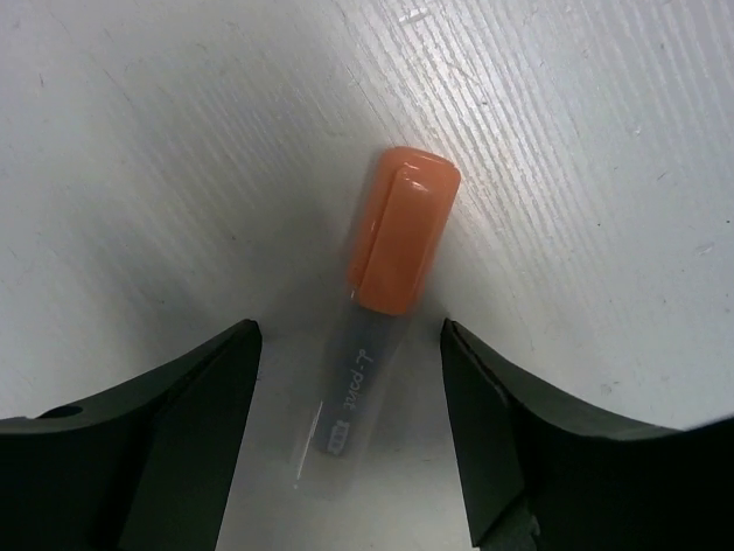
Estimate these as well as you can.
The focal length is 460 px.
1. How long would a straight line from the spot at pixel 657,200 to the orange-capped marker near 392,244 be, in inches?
About 3.2 in.
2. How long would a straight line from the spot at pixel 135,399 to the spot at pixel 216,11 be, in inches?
About 4.1 in.
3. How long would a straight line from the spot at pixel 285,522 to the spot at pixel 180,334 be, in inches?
About 3.3 in.
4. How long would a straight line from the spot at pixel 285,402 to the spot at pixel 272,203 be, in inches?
About 2.7 in.
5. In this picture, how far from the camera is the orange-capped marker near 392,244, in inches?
About 5.1 in.
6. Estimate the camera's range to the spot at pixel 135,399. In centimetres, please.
About 8.2 cm.
